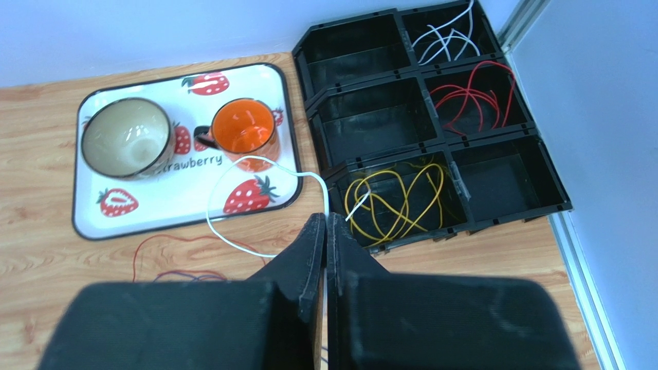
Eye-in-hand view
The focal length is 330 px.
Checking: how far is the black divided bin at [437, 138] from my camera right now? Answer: 45.6 centimetres
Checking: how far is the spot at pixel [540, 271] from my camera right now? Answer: 48.3 centimetres
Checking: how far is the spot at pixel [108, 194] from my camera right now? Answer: 52.2 centimetres
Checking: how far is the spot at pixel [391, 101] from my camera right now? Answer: 54.2 centimetres
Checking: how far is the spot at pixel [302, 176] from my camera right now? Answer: 51.6 centimetres
